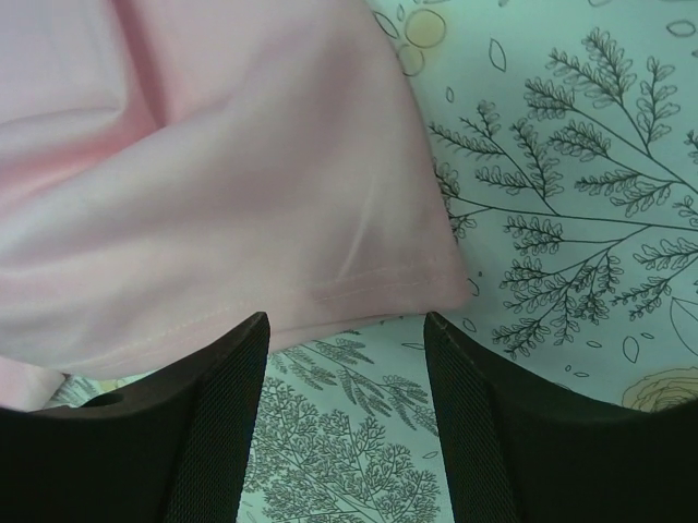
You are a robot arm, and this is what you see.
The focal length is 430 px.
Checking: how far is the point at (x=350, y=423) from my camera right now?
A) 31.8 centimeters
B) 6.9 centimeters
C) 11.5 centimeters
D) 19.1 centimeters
D
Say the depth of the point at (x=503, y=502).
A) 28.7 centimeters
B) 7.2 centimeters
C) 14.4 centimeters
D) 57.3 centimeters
B
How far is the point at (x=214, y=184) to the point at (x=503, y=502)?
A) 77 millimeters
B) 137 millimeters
B
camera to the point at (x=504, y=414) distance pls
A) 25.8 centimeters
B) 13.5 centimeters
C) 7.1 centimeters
C
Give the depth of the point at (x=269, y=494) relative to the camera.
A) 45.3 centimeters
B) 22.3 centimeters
B
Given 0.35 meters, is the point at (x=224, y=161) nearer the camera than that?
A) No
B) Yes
B
